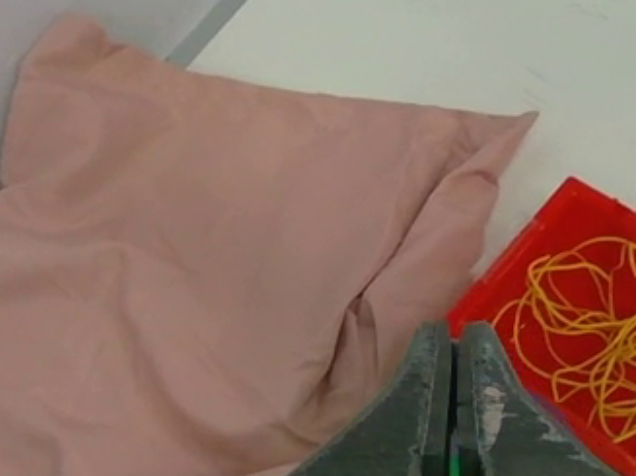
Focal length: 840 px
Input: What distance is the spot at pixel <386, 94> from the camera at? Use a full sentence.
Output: The spot at pixel <386, 94> appears at a camera distance of 59.1 cm.
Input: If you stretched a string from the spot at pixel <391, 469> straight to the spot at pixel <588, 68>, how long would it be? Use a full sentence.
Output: Going straight from the spot at pixel <391, 469> to the spot at pixel <588, 68> covers 53.3 cm.
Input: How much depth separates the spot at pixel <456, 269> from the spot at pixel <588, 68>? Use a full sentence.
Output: The front-to-back separation from the spot at pixel <456, 269> back to the spot at pixel <588, 68> is 7.7 cm.
